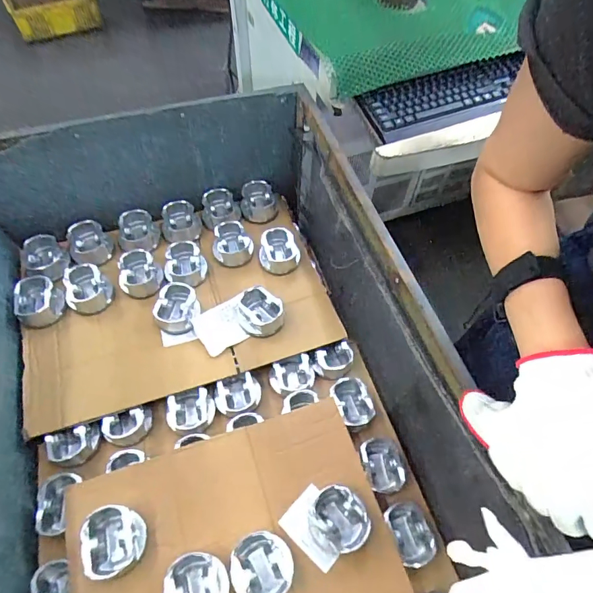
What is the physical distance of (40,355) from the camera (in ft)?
2.79

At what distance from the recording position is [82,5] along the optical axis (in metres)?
1.97

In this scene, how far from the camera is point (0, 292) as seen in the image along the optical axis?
0.85m

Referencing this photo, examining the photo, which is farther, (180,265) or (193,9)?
(193,9)

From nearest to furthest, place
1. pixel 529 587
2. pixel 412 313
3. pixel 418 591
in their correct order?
pixel 529 587 < pixel 412 313 < pixel 418 591

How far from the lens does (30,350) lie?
0.85m

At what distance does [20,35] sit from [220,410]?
234.4 cm

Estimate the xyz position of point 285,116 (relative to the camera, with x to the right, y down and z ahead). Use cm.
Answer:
(-2.5, -39.7, 93.0)

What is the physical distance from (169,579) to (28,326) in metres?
0.57

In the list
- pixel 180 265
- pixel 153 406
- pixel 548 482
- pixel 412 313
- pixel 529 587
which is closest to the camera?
pixel 548 482

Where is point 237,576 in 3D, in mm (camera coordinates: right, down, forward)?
(-88, 417, 627)

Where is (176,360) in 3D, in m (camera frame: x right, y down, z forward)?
(-0.246, 0.131, 0.866)

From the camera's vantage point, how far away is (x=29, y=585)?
65.5 cm

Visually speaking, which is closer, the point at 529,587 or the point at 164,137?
the point at 529,587

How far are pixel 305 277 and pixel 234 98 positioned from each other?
1.366ft

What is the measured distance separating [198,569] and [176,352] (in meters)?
0.39

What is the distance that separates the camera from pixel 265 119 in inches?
36.48

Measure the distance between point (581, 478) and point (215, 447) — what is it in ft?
2.01

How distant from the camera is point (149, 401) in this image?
2.725 feet

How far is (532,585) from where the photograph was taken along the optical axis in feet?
1.05

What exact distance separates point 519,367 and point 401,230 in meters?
1.37

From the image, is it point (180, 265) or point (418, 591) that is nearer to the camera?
point (418, 591)

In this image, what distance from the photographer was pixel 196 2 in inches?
88.17
